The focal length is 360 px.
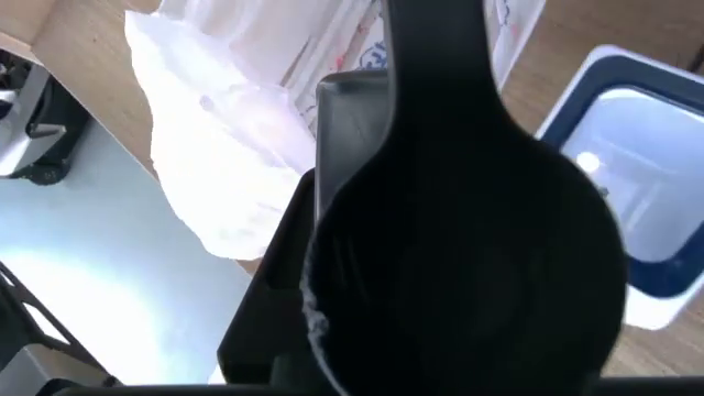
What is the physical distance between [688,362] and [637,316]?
0.226ft

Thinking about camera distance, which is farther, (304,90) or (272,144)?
(304,90)

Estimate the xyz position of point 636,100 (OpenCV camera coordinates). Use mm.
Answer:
(140, -47, 175)

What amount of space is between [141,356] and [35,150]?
0.900 m

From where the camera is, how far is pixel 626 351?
21.1 cm

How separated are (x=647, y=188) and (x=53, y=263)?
1927 mm

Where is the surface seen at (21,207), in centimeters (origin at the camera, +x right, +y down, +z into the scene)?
(-149.8, 5.1, 162.0)

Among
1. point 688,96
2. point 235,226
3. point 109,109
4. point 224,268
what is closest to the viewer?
point 688,96

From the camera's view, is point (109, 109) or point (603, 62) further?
point (109, 109)

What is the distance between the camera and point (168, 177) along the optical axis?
26.4 cm

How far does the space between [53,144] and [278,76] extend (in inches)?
62.93

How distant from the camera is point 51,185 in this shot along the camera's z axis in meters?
1.573

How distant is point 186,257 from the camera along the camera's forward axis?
4.174 feet

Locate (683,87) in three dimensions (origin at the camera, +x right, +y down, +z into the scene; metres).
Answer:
(0.156, -0.051, 0.168)

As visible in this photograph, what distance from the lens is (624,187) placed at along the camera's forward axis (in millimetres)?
175

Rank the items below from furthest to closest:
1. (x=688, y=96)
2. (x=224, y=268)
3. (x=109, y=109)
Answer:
(x=224, y=268) > (x=109, y=109) > (x=688, y=96)

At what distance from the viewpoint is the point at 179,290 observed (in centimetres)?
125.4

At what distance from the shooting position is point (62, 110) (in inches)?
55.36

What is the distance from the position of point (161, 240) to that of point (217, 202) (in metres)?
1.237

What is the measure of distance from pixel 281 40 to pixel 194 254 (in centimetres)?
112.7

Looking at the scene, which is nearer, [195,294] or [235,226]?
[235,226]

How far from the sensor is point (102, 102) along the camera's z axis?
0.422 meters

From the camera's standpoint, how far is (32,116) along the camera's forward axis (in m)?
1.339
